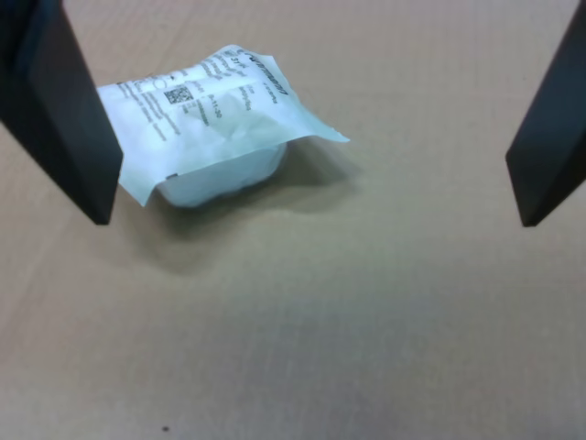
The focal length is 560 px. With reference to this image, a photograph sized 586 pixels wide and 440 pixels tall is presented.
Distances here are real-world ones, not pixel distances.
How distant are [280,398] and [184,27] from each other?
20.8 cm

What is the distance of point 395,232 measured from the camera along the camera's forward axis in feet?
0.647

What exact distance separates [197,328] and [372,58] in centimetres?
15.6

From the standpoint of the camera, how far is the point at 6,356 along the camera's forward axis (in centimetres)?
17.7

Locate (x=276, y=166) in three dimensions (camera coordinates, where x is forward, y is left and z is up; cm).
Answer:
(21.1, 0.7, 2.0)

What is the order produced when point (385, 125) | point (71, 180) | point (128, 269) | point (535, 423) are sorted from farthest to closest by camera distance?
point (385, 125) > point (128, 269) > point (535, 423) > point (71, 180)

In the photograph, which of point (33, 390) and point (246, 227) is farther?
point (246, 227)

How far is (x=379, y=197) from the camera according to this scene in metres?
0.209

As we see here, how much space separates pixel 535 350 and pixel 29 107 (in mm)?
146

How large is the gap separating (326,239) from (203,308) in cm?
4.8

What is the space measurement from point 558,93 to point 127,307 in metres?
0.142

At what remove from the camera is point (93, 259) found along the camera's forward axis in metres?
0.199

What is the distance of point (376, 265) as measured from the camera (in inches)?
7.43

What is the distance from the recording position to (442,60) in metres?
0.261

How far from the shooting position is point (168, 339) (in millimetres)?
176

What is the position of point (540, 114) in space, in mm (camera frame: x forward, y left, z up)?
(105, -45, 19)

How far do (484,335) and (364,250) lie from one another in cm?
4.7

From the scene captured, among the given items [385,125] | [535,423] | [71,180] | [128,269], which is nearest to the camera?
[71,180]

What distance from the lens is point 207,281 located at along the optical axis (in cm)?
18.9

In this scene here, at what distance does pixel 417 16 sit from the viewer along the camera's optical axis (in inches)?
11.30

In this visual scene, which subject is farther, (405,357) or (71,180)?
(405,357)

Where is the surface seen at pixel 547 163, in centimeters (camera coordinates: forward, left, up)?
(10.3, -4.5, 1.0)
